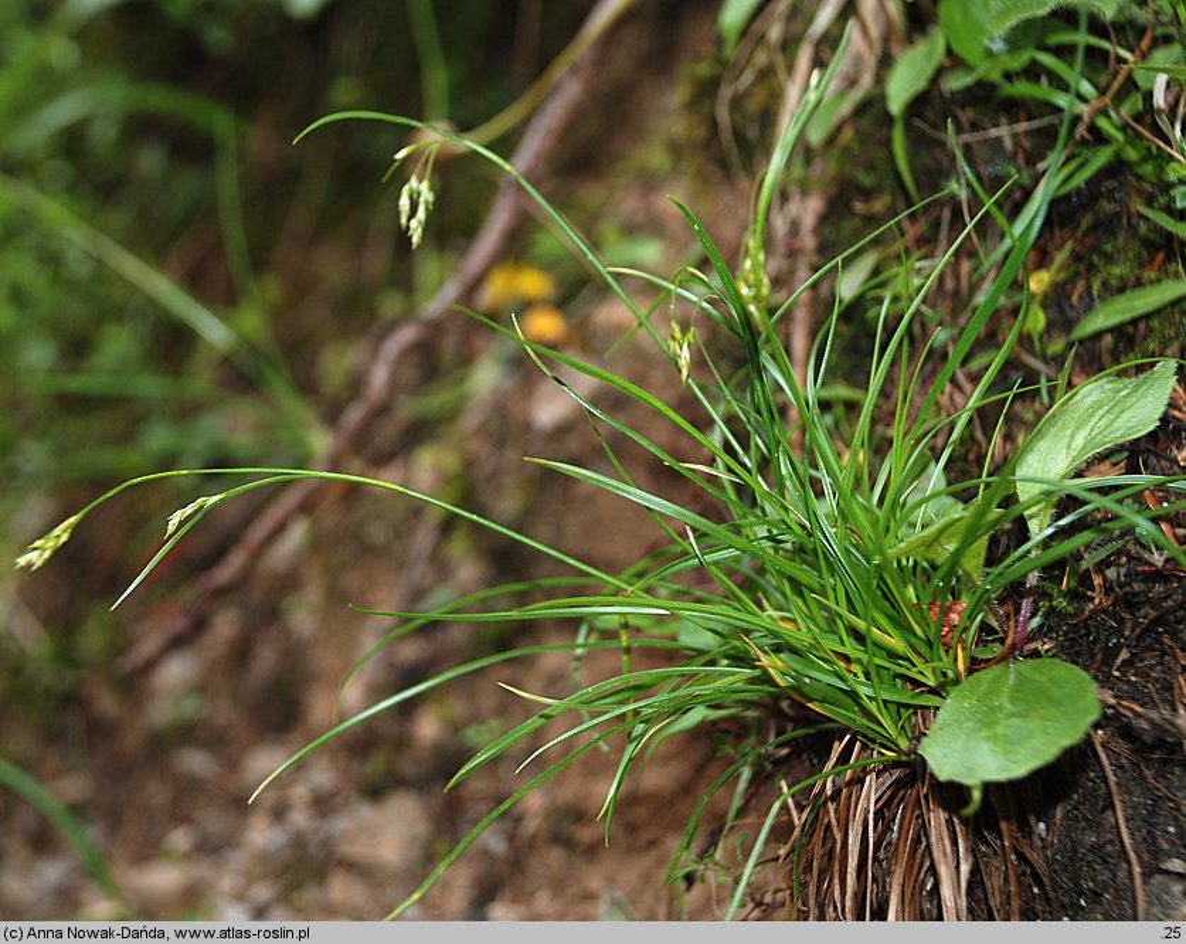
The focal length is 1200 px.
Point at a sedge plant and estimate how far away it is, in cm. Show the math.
Position in the image: (794, 530)
Edge pixels: (29, 564), (1176, 505)
Apparent span = √((1176 − 29)² + (564 − 505)²) = 1149 px
Physical span ≈ 28.6 cm
Depth = focal length × physical span / apparent span = 1200 × 28.6 / 1149 = 29.9 cm
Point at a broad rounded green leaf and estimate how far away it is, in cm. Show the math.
Position in the image: (1011, 722)
Edge pixels: (927, 759), (1094, 683)
Apparent span = √((1094 − 927)² + (759 − 683)²) = 183 px
Physical span ≈ 4.0 cm
Depth = focal length × physical span / apparent span = 1200 × 4.0 / 183 = 26.2 cm
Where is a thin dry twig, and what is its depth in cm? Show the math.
Position in the image: (1122, 828)
Edge pixels: (1094, 732), (1144, 919)
Apparent span = √((1144 − 1094)² + (919 − 732)²) = 194 px
Physical span ≈ 4.3 cm
Depth = focal length × physical span / apparent span = 1200 × 4.3 / 194 = 26.6 cm
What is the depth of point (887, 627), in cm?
29.1
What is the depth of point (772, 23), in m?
0.42
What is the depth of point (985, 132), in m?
0.36
